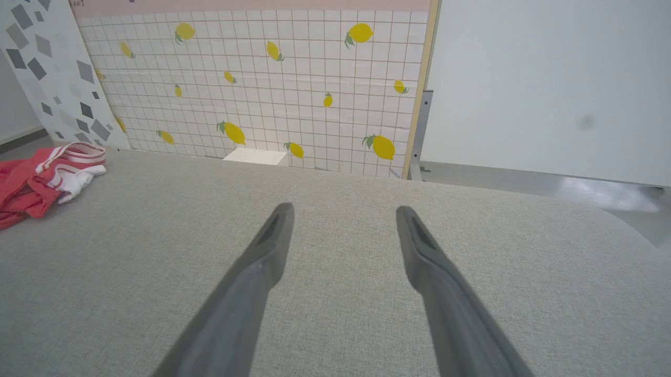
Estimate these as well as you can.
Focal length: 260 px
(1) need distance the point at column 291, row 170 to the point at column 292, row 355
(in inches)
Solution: 12.2 inches
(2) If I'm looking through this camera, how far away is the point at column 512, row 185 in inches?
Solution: 43.4 inches
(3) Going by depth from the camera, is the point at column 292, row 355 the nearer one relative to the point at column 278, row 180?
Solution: Yes
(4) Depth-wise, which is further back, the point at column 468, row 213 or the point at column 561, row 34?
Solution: The point at column 561, row 34
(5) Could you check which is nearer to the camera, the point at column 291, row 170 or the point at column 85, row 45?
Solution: The point at column 291, row 170
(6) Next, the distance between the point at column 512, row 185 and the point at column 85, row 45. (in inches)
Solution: 71.7 inches
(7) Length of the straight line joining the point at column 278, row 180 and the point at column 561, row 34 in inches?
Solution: 40.0 inches
